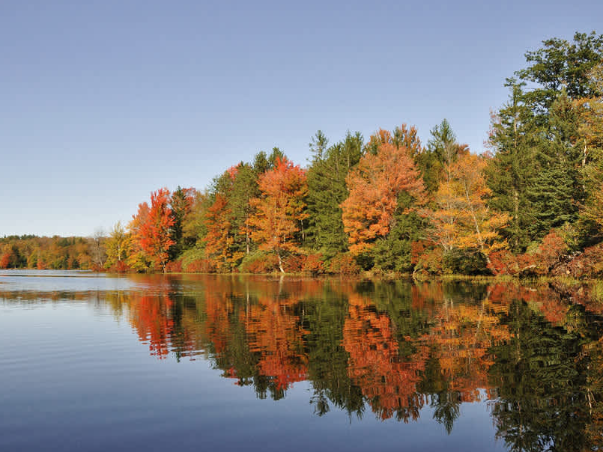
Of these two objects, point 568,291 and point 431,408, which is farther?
point 568,291

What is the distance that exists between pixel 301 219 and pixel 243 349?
5433 centimetres

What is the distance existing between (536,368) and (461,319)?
8.03 m

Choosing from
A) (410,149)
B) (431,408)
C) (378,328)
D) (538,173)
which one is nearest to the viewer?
(431,408)

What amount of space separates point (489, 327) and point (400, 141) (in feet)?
176

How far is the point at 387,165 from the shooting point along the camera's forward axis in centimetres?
5303

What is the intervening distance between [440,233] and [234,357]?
1442 inches

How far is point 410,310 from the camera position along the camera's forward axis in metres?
21.2

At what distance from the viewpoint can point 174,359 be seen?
12.7 meters

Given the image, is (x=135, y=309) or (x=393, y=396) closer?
(x=393, y=396)

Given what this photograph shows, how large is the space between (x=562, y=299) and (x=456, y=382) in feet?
60.3

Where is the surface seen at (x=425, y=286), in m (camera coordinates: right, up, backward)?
(9.84, -4.86, -36.22)

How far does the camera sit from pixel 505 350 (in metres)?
12.3

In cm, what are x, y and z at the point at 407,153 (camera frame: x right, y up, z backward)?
(1372, 941, -5893)

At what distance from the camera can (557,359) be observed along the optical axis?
11.1 m

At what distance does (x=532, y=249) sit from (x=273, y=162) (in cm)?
4745

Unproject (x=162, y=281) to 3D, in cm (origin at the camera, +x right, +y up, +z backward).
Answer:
(-1582, -640, -5340)

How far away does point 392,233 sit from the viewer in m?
49.9

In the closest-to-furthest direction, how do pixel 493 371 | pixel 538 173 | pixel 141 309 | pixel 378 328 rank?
pixel 493 371
pixel 378 328
pixel 141 309
pixel 538 173

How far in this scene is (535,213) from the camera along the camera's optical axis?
40.2 metres

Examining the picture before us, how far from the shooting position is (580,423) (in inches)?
279

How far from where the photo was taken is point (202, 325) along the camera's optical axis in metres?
18.3

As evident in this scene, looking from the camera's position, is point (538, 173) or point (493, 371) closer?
point (493, 371)
